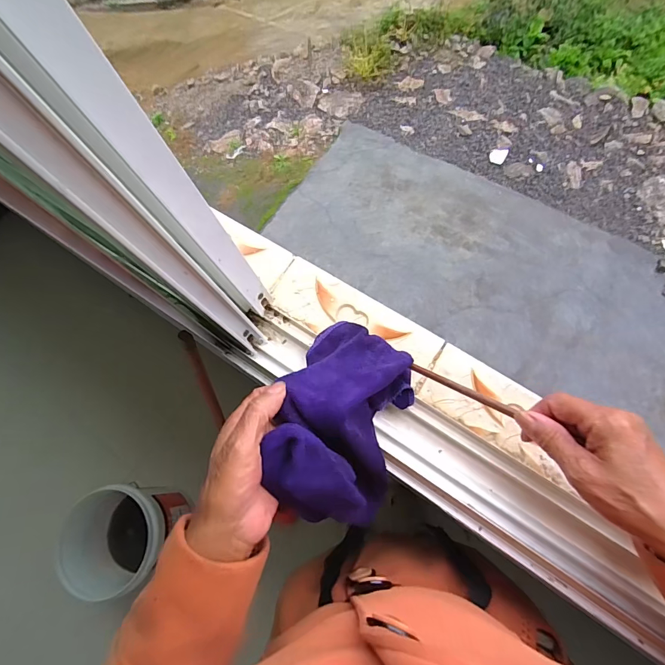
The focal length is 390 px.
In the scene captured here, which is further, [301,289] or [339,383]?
[301,289]

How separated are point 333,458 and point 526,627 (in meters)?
0.300

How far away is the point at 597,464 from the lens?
267mm

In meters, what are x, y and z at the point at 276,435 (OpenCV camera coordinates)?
(-0.041, 0.076, 0.287)

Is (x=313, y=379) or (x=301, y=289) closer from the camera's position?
(x=313, y=379)

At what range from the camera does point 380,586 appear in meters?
0.342

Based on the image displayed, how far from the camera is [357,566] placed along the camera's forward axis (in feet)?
1.490

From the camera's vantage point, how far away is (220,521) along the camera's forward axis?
0.260 m

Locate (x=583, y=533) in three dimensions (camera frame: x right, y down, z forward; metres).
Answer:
(0.222, 0.177, 0.344)

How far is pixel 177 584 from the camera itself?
25.5 centimetres

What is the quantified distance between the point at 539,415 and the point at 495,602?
0.767 feet

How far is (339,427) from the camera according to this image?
0.307 metres

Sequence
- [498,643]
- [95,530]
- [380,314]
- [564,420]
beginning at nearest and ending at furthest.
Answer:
[498,643] < [564,420] < [380,314] < [95,530]

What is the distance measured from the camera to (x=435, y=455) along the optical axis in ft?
1.233

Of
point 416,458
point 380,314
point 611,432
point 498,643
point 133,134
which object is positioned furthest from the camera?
point 380,314

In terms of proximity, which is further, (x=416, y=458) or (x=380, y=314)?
(x=380, y=314)

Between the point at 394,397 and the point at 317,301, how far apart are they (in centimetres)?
14.5

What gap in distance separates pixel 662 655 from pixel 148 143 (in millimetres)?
513

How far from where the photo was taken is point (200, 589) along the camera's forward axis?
26.1 centimetres

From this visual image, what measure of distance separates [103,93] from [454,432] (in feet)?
1.222

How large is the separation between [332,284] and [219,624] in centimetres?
32.6

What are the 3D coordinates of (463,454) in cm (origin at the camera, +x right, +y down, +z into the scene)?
(12.7, 11.8, 37.7)

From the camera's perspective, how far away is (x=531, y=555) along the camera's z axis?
33.9 cm
